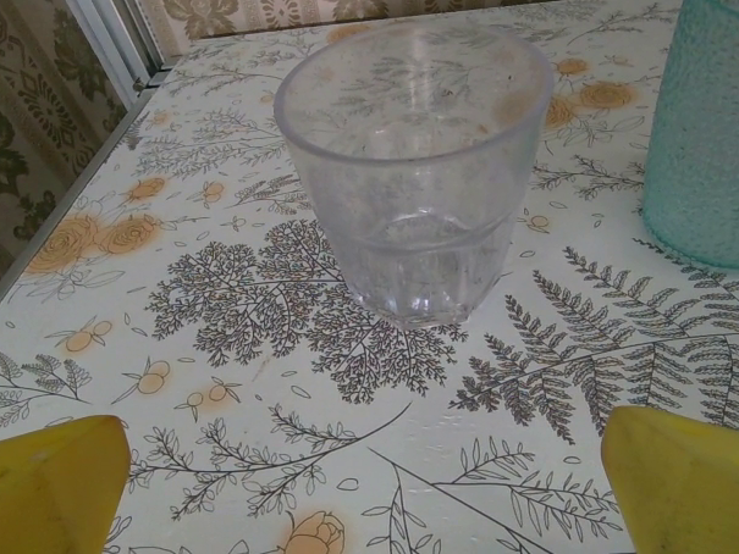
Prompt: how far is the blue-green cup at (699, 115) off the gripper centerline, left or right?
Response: right 106 millimeters

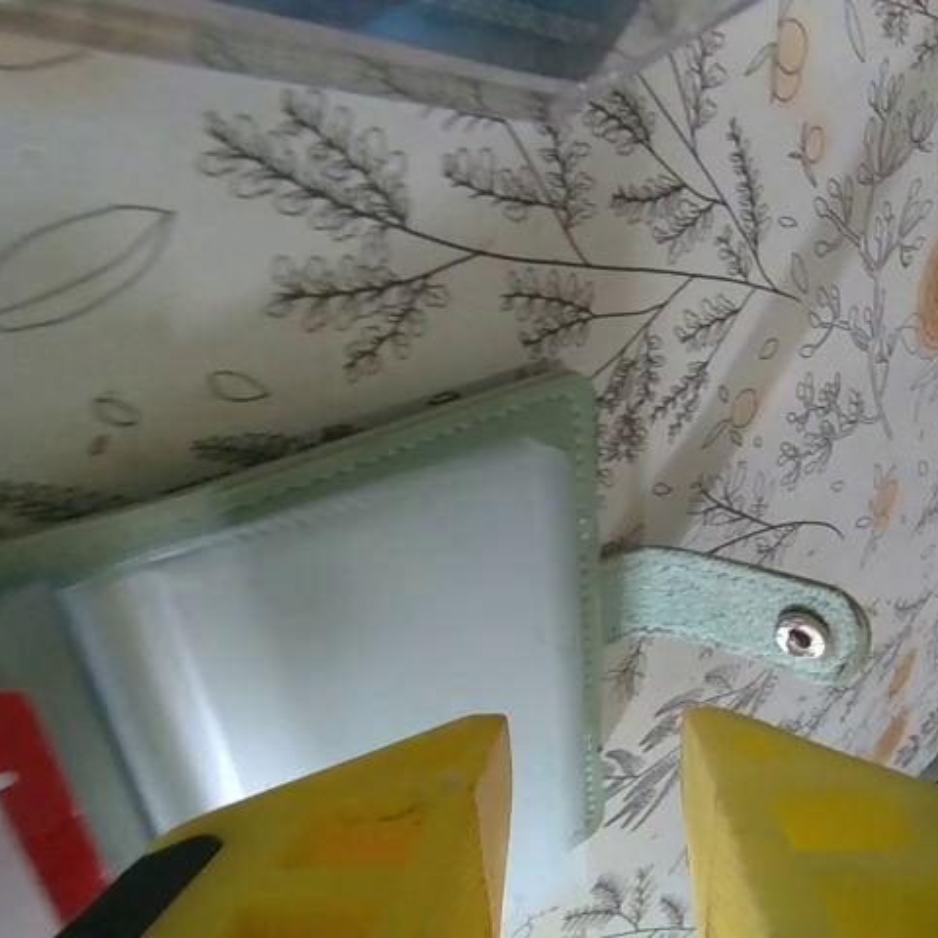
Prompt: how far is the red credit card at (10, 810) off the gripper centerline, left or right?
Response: left 59 millimeters

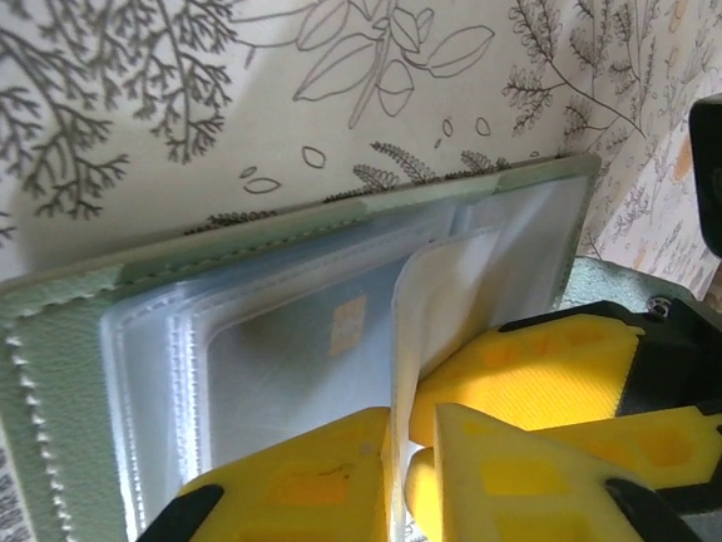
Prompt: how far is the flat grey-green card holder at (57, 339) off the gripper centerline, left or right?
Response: left 45 millimeters

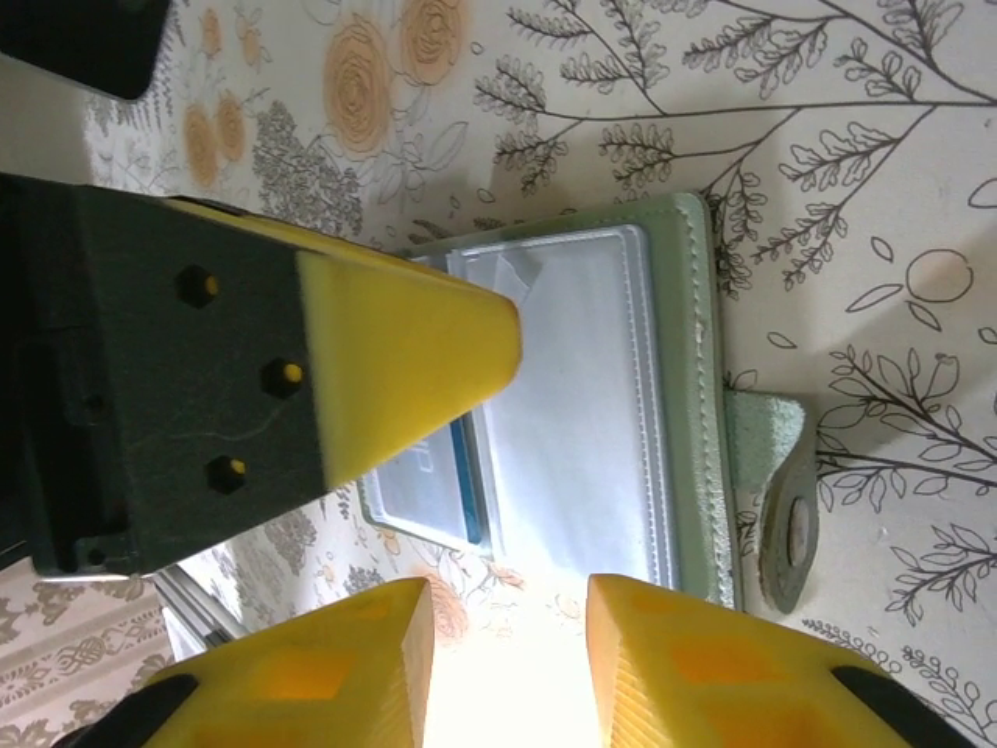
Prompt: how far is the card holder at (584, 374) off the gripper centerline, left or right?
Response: right 19 millimeters

